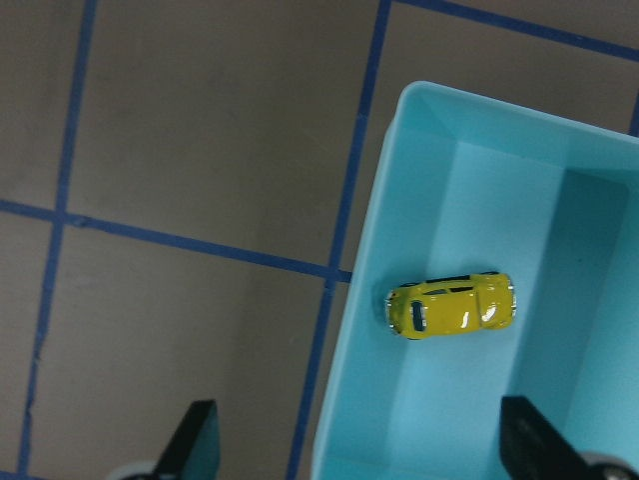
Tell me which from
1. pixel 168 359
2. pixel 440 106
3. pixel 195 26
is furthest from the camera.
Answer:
pixel 168 359

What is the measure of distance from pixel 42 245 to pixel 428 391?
36.5cm

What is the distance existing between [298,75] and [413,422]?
323mm

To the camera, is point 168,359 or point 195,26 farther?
point 168,359

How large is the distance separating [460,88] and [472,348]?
22.8 centimetres

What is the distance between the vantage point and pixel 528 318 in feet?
1.368

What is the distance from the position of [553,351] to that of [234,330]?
289 millimetres

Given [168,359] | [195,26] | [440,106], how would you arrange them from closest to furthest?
1. [440,106]
2. [195,26]
3. [168,359]

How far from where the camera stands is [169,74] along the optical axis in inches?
15.33

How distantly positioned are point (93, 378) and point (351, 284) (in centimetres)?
24.7

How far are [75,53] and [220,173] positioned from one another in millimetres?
154

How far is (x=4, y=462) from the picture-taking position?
42.3 cm

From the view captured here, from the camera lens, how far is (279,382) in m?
0.419

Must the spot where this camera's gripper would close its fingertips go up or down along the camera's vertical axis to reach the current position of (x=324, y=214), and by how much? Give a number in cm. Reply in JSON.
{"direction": "up", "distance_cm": 8.0}

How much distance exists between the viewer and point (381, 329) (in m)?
0.413

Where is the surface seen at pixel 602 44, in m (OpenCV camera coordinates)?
(0.240, -0.167, 0.395)

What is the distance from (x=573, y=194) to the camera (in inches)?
16.00

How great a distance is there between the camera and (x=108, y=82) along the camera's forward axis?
389mm

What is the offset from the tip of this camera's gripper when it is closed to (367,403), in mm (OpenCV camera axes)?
(30, 90, 260)

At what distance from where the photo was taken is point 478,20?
0.391m

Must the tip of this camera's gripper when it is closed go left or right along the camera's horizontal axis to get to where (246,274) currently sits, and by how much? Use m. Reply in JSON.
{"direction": "left", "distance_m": 0.078}

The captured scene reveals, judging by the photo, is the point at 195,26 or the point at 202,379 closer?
the point at 195,26

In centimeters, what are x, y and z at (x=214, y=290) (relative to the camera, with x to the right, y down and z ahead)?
(-9.5, 4.4, 41.0)

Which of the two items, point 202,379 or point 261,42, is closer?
point 261,42

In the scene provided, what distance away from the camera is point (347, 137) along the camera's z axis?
0.398 metres

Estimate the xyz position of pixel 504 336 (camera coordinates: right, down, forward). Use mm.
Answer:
(165, 87, 418)

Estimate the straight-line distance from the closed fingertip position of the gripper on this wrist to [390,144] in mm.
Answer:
210
